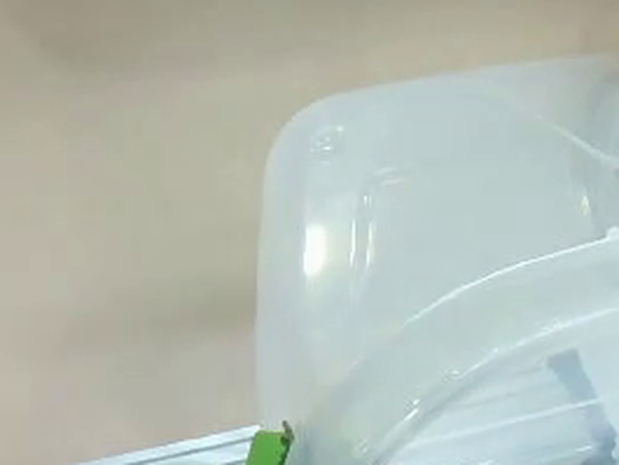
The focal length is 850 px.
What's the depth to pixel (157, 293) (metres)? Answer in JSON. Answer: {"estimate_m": 0.388}
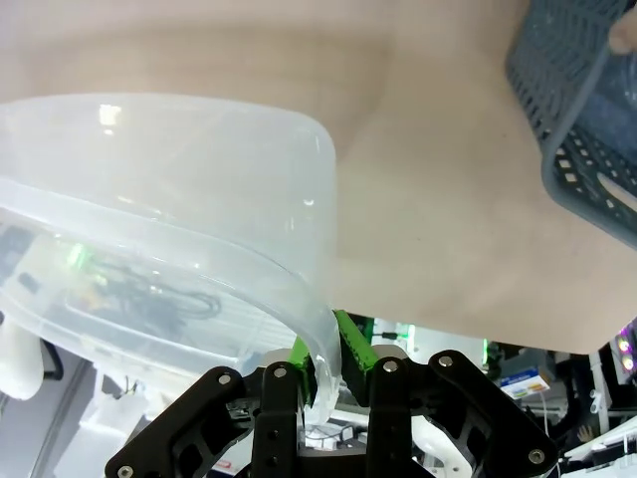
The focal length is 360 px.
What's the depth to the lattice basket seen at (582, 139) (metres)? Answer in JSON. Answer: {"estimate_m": 0.203}
